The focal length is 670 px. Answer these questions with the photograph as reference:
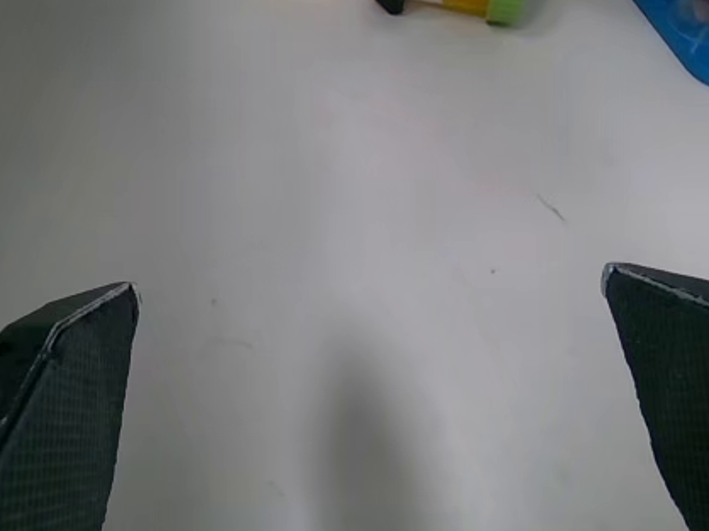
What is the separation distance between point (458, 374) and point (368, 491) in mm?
37

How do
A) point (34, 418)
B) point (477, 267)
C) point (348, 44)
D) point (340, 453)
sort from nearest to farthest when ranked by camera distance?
point (34, 418), point (340, 453), point (477, 267), point (348, 44)

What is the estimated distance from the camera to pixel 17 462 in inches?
2.33

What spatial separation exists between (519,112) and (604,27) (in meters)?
0.07

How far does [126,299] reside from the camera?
9.6 cm

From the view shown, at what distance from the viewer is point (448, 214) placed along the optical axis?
199 mm

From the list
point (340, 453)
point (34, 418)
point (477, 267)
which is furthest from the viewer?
point (477, 267)

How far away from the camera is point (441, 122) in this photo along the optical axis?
0.724ft

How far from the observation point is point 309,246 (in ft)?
0.62

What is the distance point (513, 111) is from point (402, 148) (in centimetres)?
4.3

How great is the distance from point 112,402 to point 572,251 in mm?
145

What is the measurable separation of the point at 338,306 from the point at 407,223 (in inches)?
1.39

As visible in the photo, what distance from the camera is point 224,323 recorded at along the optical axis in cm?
17.1

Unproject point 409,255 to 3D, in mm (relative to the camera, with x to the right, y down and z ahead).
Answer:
(15, -3, 189)

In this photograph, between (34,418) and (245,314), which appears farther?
(245,314)

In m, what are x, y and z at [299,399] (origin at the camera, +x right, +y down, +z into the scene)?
(-0.013, 0.032, 0.162)

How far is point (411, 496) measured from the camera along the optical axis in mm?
152

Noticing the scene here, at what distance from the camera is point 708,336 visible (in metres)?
0.08

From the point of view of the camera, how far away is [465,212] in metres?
0.20

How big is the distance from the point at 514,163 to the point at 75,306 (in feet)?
0.53

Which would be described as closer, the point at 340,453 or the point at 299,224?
the point at 340,453

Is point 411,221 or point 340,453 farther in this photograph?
point 411,221

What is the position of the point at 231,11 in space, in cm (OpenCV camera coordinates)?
(-4.5, -9.4, 24.4)
